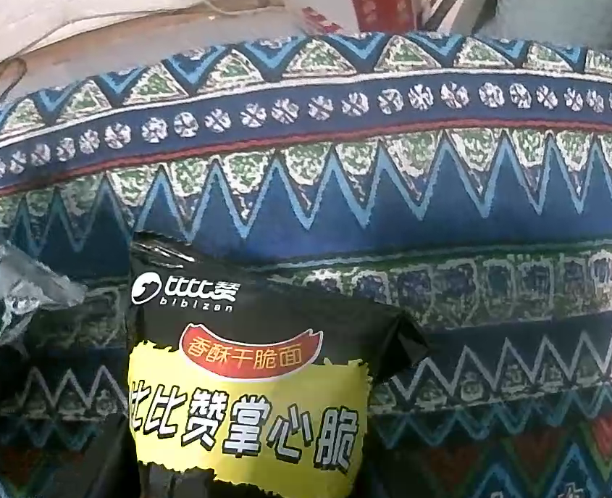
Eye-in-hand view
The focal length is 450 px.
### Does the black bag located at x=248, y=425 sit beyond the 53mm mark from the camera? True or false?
true

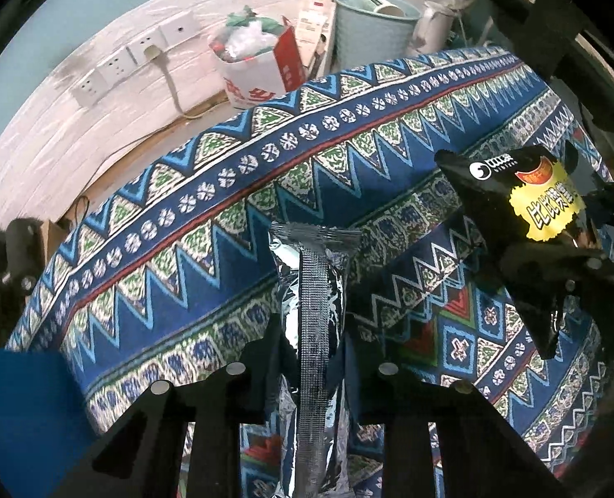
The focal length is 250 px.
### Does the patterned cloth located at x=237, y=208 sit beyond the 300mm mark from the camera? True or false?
false

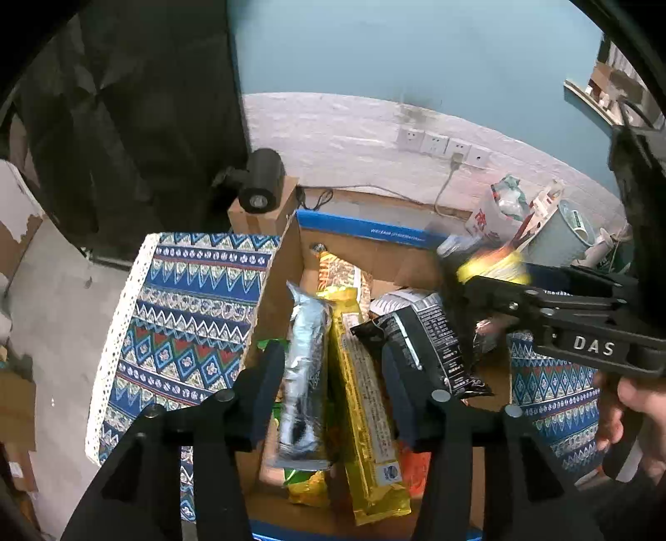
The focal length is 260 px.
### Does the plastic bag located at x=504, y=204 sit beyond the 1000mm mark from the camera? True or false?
false

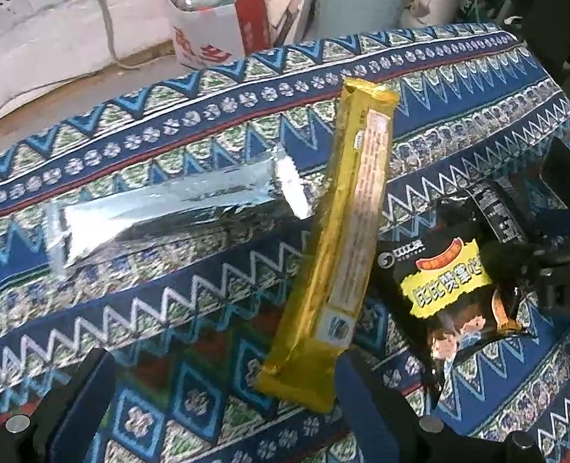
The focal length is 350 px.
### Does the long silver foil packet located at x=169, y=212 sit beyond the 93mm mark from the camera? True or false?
true

